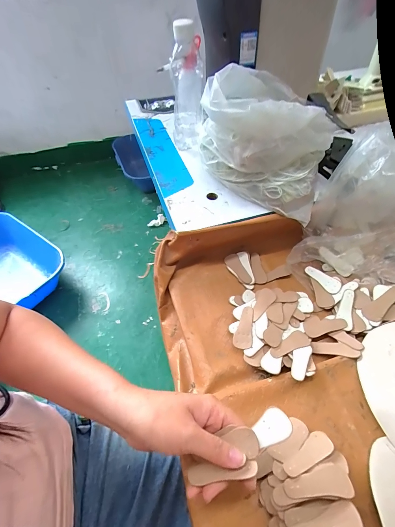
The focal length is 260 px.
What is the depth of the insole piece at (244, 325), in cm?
35.4
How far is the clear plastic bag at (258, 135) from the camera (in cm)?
41.2
